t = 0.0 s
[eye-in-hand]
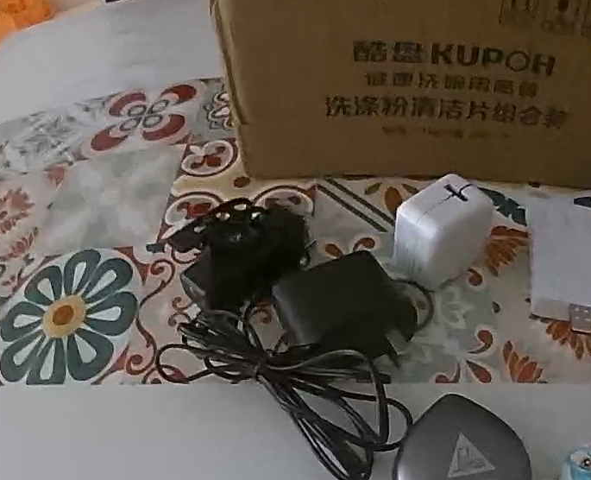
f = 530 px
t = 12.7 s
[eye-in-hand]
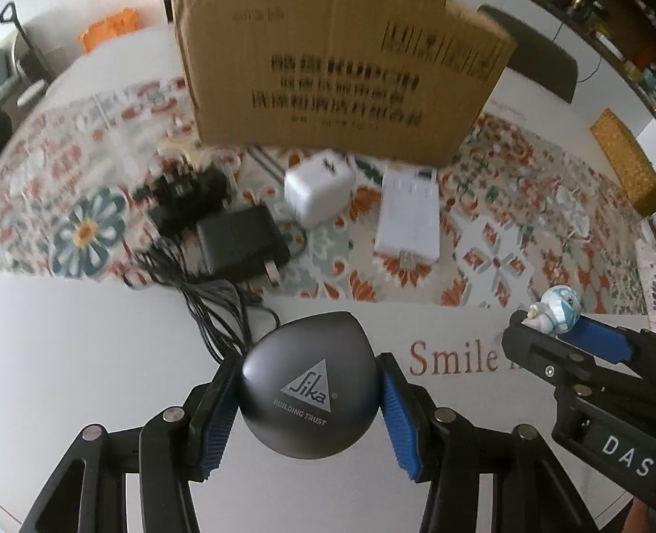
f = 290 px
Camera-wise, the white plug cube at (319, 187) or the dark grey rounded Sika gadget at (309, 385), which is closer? dark grey rounded Sika gadget
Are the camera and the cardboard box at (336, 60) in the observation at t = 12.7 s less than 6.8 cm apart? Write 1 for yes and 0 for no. 0
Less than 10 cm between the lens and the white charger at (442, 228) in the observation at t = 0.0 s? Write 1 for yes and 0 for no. 0
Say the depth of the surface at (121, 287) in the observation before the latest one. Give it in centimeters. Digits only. 28
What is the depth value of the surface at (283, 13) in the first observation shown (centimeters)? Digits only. 24
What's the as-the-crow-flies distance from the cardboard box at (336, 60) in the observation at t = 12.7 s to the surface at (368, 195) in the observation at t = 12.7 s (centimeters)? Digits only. 11
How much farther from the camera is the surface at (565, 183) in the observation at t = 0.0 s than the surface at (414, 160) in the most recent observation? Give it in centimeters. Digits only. 5
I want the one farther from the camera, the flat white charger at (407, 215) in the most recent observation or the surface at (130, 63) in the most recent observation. surface at (130, 63) in the most recent observation
